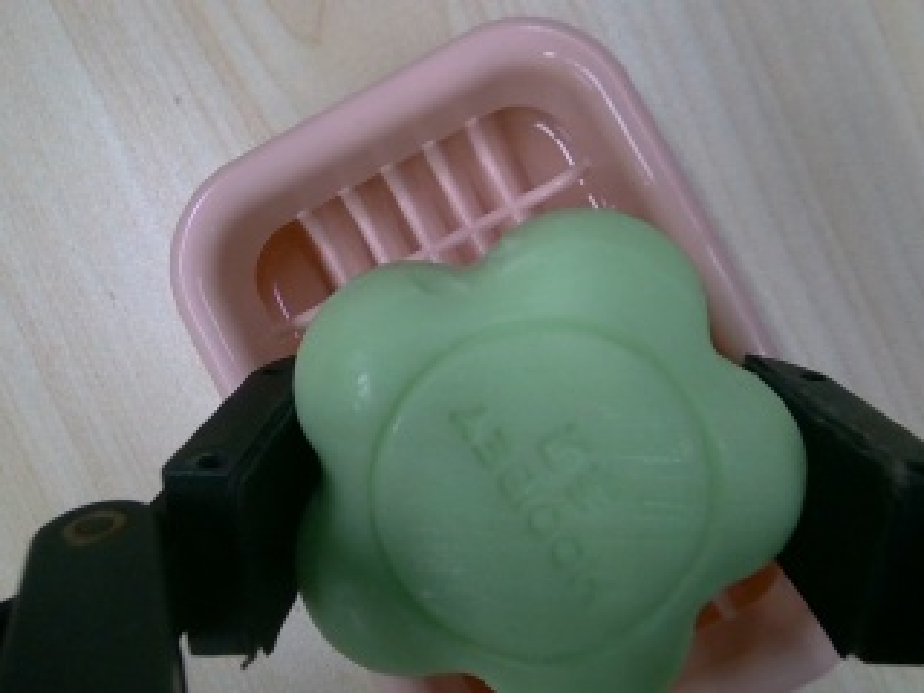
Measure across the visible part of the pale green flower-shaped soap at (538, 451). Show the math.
Actual size ~ 5.7 cm
Edge pixels: (319, 451), (801, 451)
Size in the image = 801 - 319 = 482 px
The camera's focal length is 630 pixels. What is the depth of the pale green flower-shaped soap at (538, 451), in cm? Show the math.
Distance from the camera = focal length * actual size / size in the image = 630 * 5.7 / 482 = 7.5 cm
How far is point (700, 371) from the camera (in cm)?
7.2
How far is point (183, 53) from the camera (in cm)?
13.7
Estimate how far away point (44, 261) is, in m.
0.140
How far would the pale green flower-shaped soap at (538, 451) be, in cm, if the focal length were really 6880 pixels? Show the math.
Distance from the camera = focal length * actual size / size in the image = 6880 * 5.7 / 482 = 81.4 cm
